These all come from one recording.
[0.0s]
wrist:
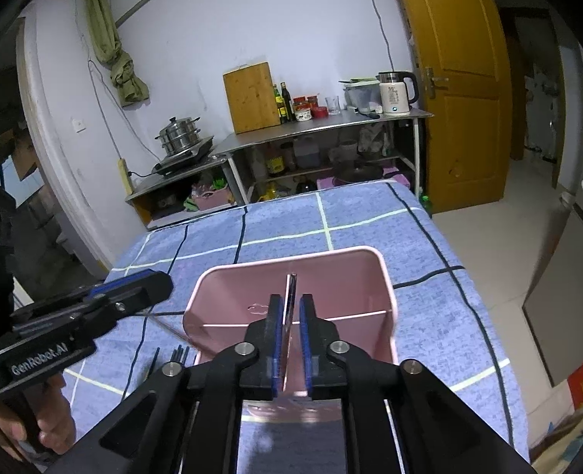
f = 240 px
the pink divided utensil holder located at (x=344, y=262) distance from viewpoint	177 mm
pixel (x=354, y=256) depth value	174 mm
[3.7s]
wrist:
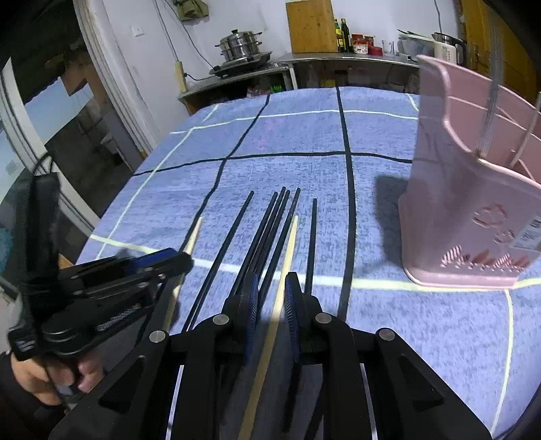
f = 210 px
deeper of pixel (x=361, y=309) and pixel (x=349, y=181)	pixel (x=349, y=181)
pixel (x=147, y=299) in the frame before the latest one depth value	113 mm
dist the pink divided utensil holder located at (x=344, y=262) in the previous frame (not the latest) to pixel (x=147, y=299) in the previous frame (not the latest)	139 mm
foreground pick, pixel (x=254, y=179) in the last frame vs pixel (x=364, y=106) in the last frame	pixel (x=254, y=179) in the last frame
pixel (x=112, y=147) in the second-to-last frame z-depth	1078 mm
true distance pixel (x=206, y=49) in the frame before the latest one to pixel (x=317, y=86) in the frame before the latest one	789 mm
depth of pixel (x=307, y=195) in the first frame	522 mm
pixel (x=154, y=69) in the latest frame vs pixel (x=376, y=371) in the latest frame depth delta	765 mm
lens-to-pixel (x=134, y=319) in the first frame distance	351 mm
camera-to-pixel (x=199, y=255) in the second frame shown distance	192 mm
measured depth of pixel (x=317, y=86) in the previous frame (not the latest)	1284 mm
